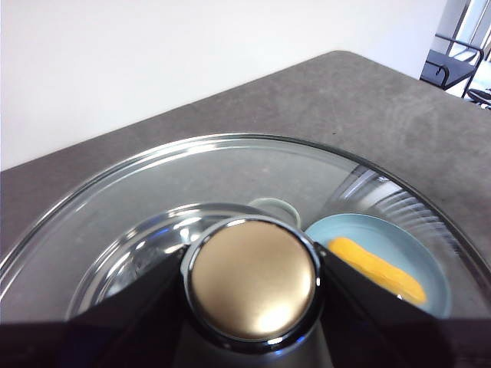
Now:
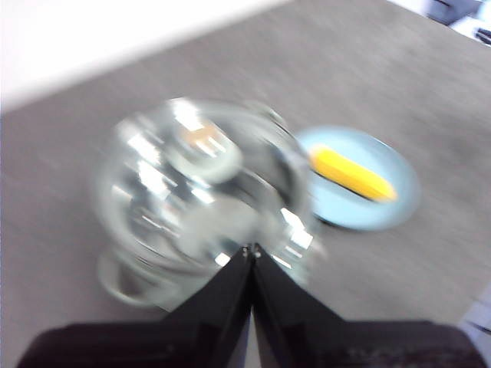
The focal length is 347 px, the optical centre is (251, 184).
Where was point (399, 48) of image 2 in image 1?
[409, 119]
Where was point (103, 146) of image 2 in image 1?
[83, 230]
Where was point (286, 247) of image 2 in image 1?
out of view
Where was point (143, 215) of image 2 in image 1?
hidden
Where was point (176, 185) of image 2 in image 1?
hidden
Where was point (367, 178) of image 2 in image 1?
[396, 279]
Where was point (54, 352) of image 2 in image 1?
on the gripper
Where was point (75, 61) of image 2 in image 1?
[61, 130]
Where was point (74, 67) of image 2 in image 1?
[59, 136]
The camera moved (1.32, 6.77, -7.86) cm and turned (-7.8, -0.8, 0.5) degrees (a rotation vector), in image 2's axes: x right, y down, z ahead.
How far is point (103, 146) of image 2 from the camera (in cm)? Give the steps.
Same point in image 1: (83, 230)
Lens distortion: small
With the camera's turn undone = (83, 230) rotated by (7.8, 0.8, -0.5) degrees = (91, 184)
Disparity in y = 184 − 146 = 38 px
Pixels from centre = 184 − 184 = 0 px
Depth = (focal length × move down − pixels from centre × move ahead) / disparity = (347 × 6.77 − 0 × (-7.86)) / 38 = (2349.19 − 0) / 38 = 2349.19 / 38 = 61.8 cm
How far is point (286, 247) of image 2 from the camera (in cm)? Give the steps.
Same point in image 1: out of view, so can't triangulate
Depth ≈ 35.8 cm
